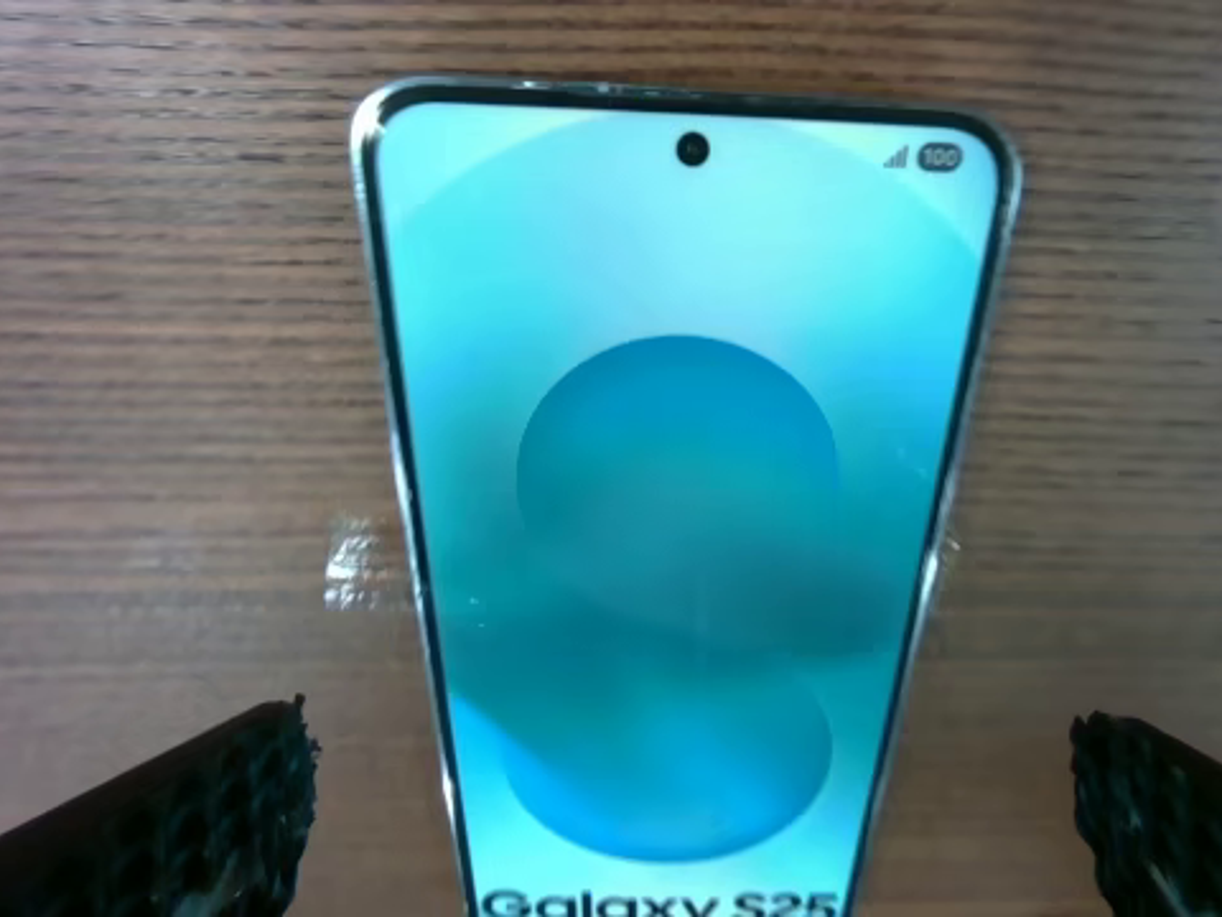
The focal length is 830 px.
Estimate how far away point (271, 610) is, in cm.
12.3
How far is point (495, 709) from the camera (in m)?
0.12
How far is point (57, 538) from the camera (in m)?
0.12
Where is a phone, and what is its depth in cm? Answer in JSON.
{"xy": [686, 268], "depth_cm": 9.4}
